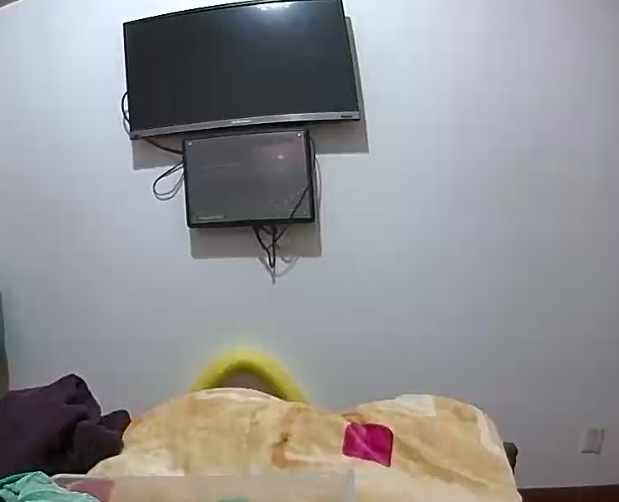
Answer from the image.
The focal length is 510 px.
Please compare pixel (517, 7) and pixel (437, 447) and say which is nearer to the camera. pixel (437, 447)
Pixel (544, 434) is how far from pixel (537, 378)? about 20 cm
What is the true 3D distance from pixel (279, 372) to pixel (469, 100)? about 110 cm
